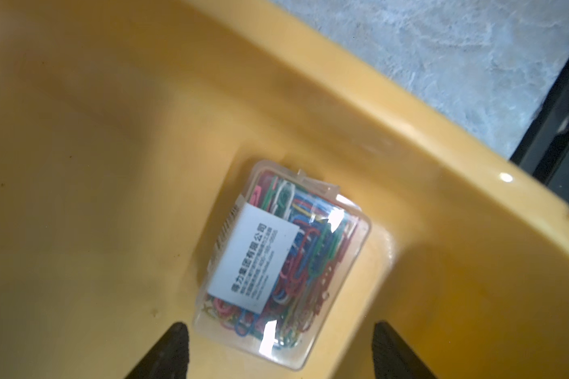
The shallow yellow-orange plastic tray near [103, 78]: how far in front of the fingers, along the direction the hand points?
The shallow yellow-orange plastic tray near [103, 78]: 5.1 cm.
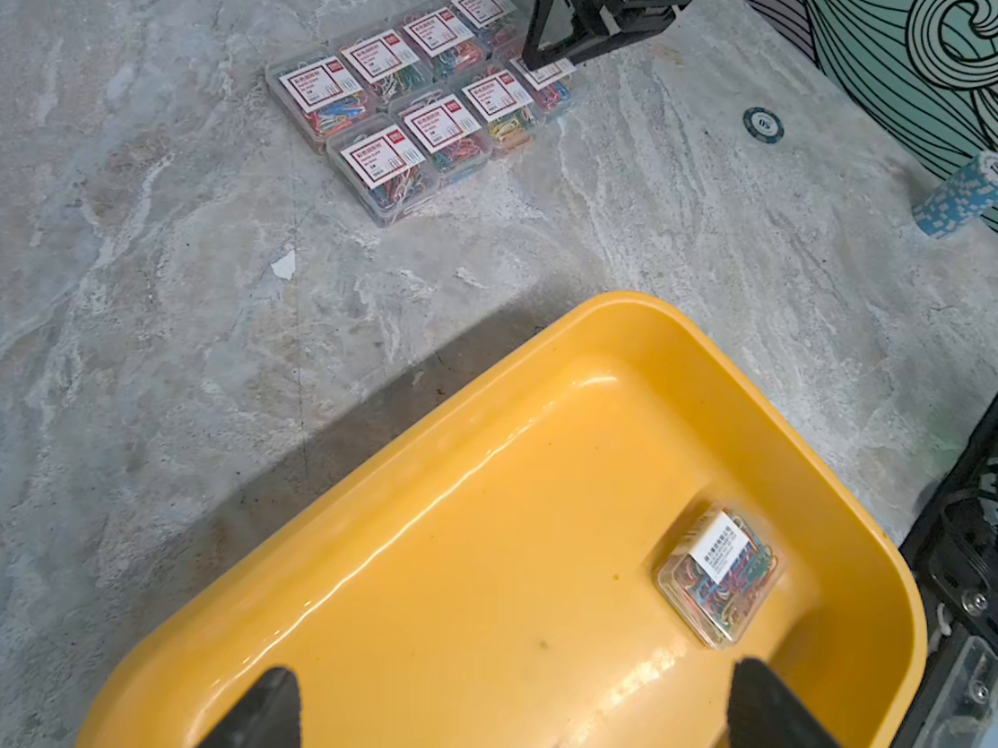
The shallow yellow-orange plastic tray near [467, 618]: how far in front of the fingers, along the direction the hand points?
The shallow yellow-orange plastic tray near [467, 618]: 16.2 cm.
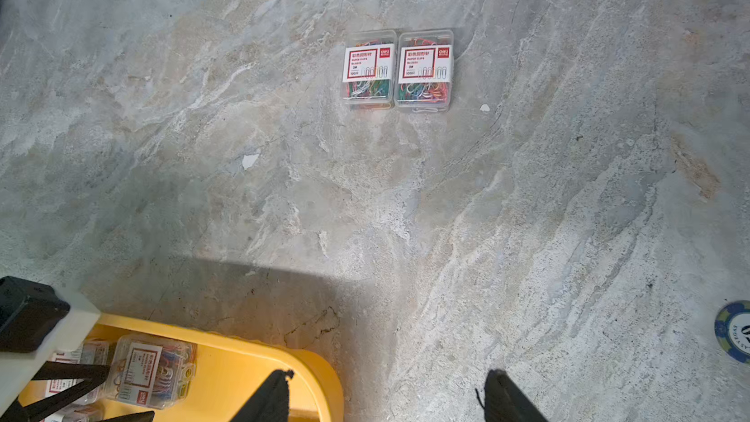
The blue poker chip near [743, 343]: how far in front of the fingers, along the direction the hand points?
The blue poker chip near [743, 343]: 9.8 cm.
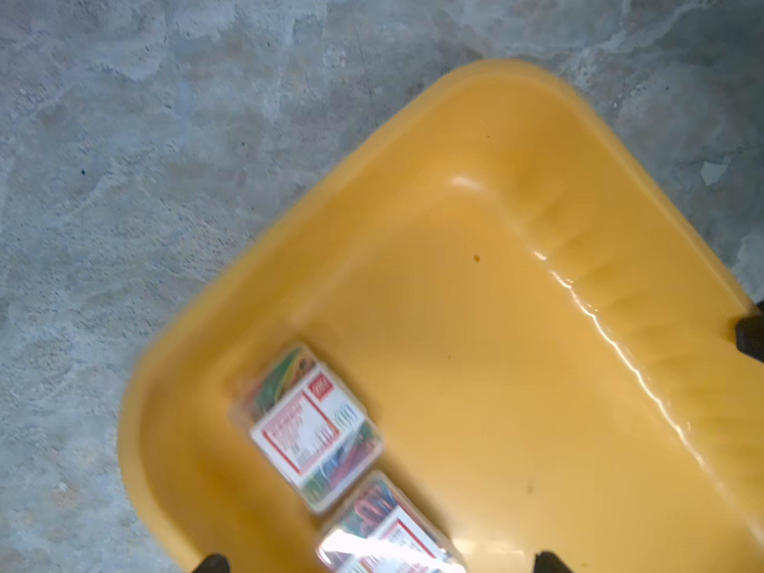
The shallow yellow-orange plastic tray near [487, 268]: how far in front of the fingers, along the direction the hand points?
The shallow yellow-orange plastic tray near [487, 268]: 16.9 cm.
